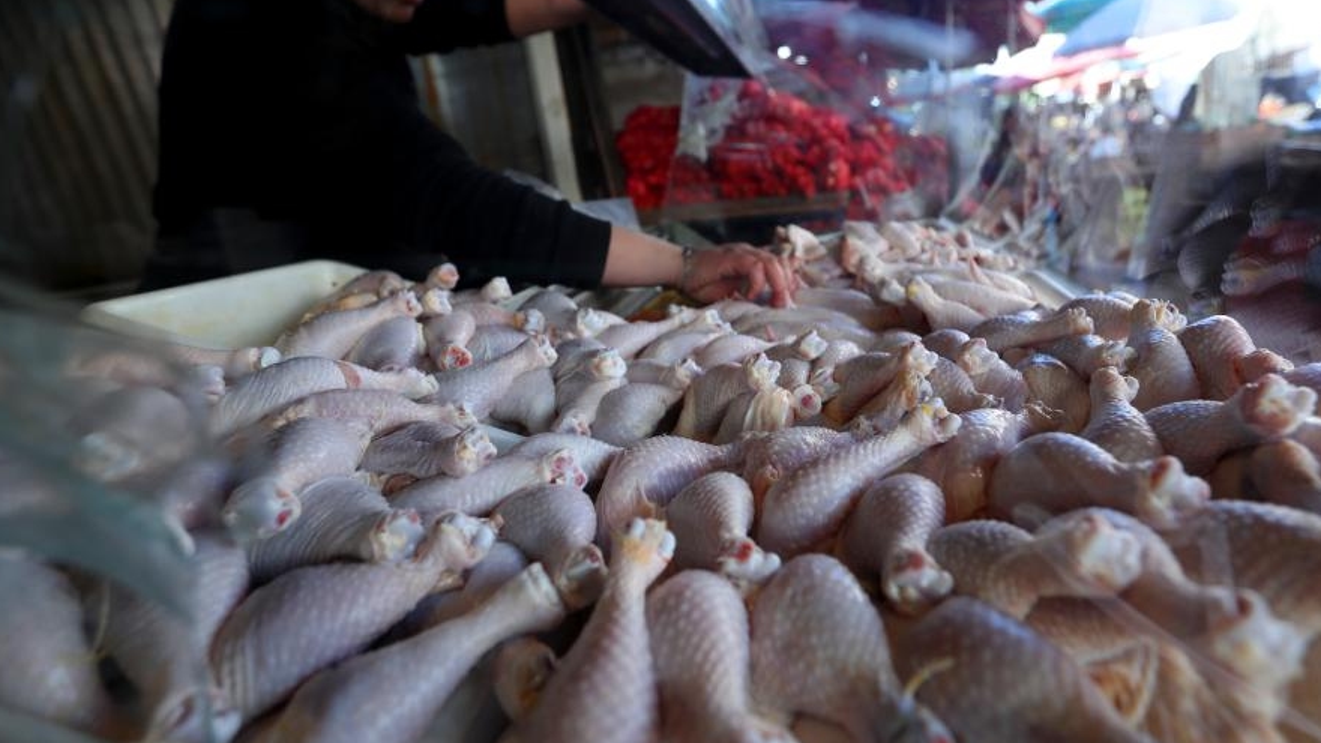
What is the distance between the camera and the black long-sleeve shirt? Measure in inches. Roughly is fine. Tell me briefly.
The black long-sleeve shirt sits about 41 in away.

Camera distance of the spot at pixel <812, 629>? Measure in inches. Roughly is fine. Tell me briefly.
About 19 in.

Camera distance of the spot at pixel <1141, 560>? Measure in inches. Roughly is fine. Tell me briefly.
About 18 in from the camera.

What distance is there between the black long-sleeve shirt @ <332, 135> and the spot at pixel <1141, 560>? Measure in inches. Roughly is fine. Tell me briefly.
About 39 in apart.

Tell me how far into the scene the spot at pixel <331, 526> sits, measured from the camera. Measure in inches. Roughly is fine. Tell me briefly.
It's about 23 in away.

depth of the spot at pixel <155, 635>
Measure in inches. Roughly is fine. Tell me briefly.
Roughly 20 in from the viewpoint.

